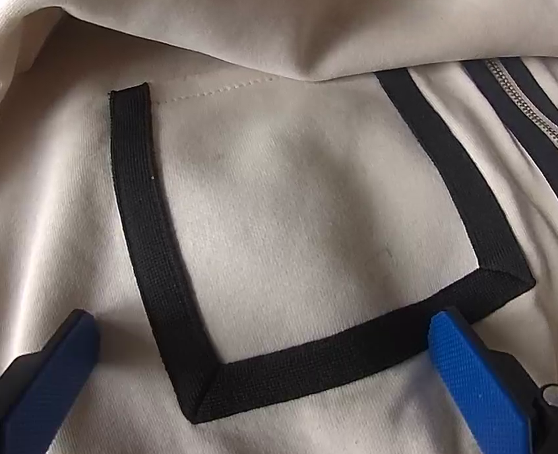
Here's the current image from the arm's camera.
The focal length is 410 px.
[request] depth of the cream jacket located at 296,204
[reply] 12.5 cm
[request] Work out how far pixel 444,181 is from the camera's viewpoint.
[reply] 13.3 cm
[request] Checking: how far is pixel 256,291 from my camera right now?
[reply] 11.3 cm
